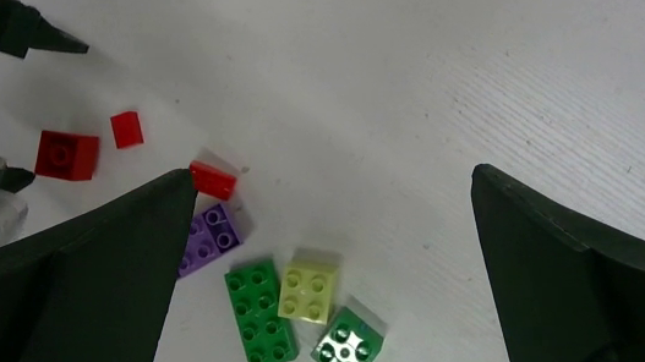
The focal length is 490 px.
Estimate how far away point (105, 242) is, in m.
0.096
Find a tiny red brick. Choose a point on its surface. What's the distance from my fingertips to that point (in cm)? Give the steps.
Where the fingertips would meet: pixel (331, 177), depth ~ 14.9 cm
Tiny red brick: pixel (127, 130), depth ~ 33.9 cm
Forward = object depth - fingertip depth = 33.9 - 14.9 = 19.0 cm
Right of the fingertips ~ -15.0 cm
Down from the fingertips ~ -0.8 cm
Distance = sqrt(forward**2 + right**2 + down**2) = sqrt(19.0**2 + (-15.0)**2 + (-0.8)**2) = 24.2 cm
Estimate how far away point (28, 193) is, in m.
0.355
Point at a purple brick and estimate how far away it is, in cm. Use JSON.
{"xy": [214, 236], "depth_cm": 30.9}
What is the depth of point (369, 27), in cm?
32.1
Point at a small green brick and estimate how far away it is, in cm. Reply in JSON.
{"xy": [252, 285], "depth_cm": 31.0}
